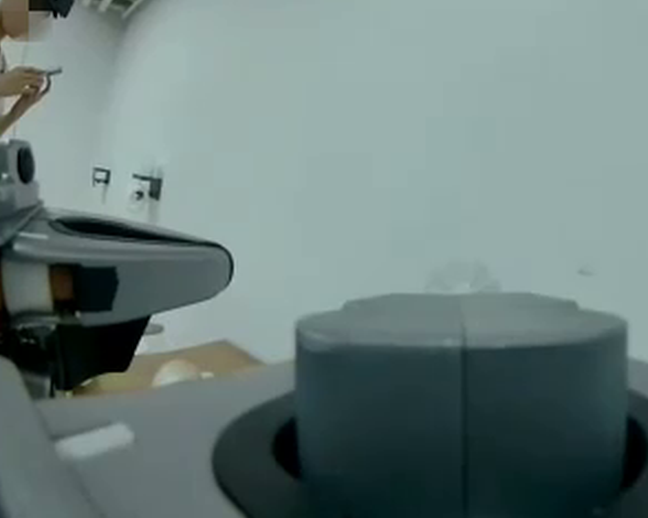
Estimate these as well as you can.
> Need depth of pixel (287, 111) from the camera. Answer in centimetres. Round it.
92 cm
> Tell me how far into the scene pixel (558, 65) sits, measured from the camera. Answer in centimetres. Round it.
40 cm
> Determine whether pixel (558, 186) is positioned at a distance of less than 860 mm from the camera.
yes
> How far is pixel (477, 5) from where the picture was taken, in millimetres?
502 mm
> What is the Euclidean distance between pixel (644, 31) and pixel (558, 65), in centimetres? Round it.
17 cm
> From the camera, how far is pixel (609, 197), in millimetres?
372 mm
